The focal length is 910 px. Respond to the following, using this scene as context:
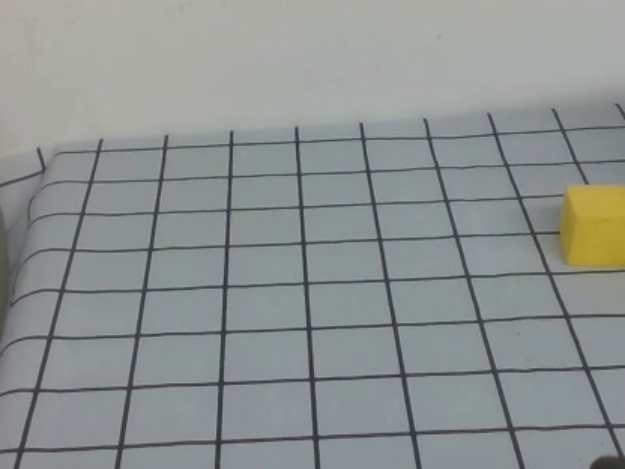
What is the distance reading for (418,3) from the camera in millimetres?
695

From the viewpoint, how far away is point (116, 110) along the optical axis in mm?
729

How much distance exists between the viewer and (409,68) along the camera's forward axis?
72.5cm

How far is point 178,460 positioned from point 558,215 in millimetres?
320

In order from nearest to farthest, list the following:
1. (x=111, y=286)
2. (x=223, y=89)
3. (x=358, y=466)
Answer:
(x=358, y=466) < (x=111, y=286) < (x=223, y=89)

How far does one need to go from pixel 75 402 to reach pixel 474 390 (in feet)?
0.719

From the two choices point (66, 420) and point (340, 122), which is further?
point (340, 122)

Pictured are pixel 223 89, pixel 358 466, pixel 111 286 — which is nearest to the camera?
pixel 358 466

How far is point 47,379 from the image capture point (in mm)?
514

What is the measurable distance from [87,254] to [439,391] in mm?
257

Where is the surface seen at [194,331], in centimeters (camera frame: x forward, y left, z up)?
(54.5, 7.1, -5.8)

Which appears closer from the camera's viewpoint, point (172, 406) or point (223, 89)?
point (172, 406)

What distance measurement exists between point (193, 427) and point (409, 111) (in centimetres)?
36.3

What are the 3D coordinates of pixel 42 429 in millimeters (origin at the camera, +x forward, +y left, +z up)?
(483, 144, -104)

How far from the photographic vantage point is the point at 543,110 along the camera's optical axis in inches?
29.66

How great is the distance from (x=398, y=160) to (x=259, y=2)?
0.155 meters

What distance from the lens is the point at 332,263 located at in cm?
59.6

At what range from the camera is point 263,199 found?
66.1 centimetres

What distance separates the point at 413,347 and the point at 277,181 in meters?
0.203

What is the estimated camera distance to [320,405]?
1.617ft

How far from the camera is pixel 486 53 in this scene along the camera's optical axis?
0.723 meters

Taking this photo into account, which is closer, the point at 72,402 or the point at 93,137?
the point at 72,402

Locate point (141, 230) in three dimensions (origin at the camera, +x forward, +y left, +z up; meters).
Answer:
(0.632, 0.118, 0.003)
